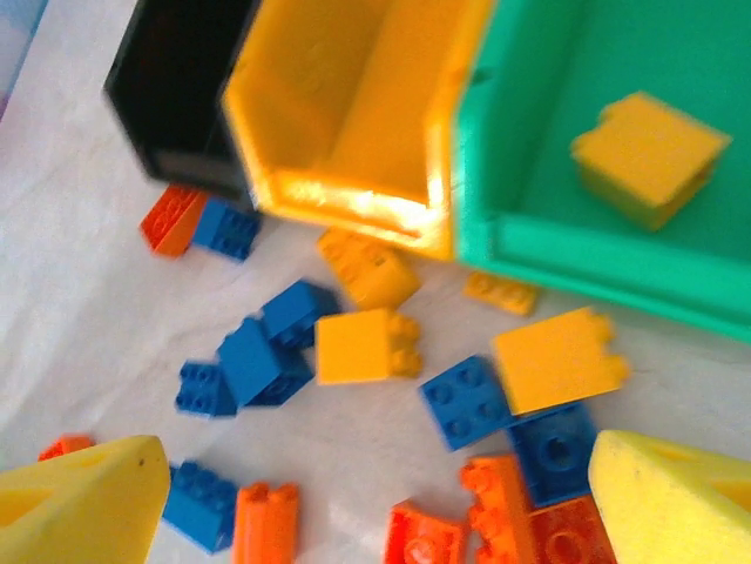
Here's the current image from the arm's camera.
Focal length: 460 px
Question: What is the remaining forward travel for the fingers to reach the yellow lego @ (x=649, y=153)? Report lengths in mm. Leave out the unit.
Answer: 106

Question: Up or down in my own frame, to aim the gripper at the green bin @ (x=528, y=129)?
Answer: up

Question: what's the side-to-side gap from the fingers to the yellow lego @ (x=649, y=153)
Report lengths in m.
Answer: 0.102 to the right

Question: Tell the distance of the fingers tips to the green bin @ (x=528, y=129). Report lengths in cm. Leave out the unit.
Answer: 16.3

